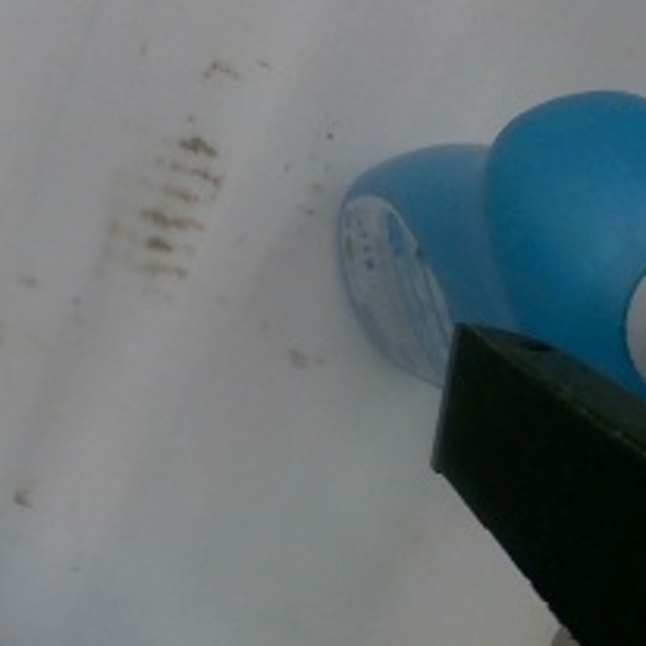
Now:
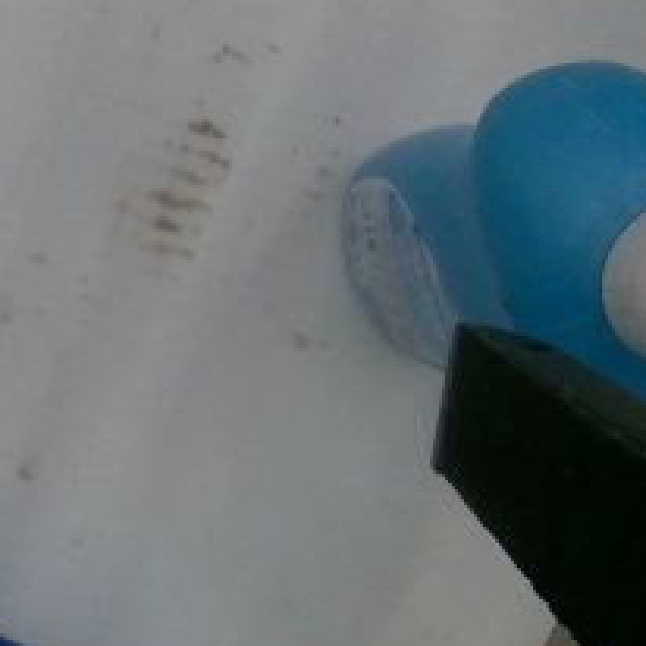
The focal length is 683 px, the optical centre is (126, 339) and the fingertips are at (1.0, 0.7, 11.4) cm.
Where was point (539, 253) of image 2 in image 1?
[558, 291]
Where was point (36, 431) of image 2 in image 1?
[28, 452]
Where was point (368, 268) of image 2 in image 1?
[366, 286]
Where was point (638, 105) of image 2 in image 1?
out of view
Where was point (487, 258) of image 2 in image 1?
[501, 293]
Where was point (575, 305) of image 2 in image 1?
[598, 347]
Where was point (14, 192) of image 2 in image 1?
[0, 213]
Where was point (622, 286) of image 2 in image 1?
out of view
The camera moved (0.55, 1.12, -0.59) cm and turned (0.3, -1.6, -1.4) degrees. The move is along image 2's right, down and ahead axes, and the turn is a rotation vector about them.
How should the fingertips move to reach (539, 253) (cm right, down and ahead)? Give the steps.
In image 1: (558, 291)
Lens distortion: small
Without the rotation = (558, 291) rotated by (-0.3, 1.6, 1.4) degrees = (586, 305)
Shift in y = 305 − 253 = 52 px
Pixels from centre = 305 − 339 = -34 px
Depth = (focal length × move down − pixels from centre × move ahead) / shift = (683 × 1.12 − (-34) × (-0.59)) / 52 = (764.96 − 20.06) / 52 = 744.9 / 52 = 14.3 cm
Right of the camera = (x − centre x) × depth / focal length = (539 − 126) × 14.3 / 683 = 8.6 cm
Down from the camera = (y − centre y) × depth / focal length = (253 − 339) × 14.3 / 683 = -1.8 cm
Offset = (right, down, depth) − fingertips = (8.6, -1.8, 14.3) − (1.0, 0.7, 11.4) = (7.6, -2.5, 2.9) cm
Between the fingers? no
